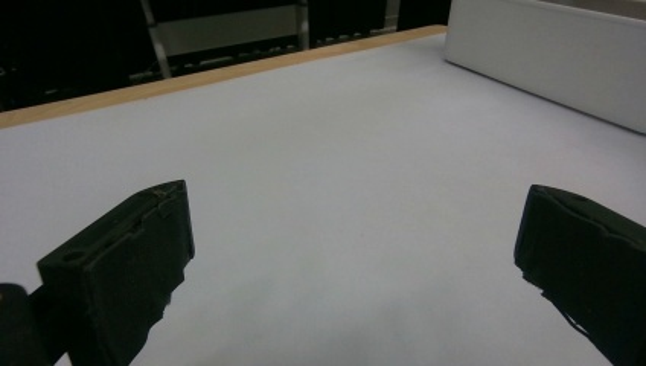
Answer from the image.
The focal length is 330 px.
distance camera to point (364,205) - 24.1 cm
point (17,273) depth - 19.2 cm
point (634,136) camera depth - 31.9 cm
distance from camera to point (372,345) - 16.4 cm
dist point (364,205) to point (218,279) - 11.1 cm
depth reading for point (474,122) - 33.5 cm
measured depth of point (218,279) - 19.2 cm
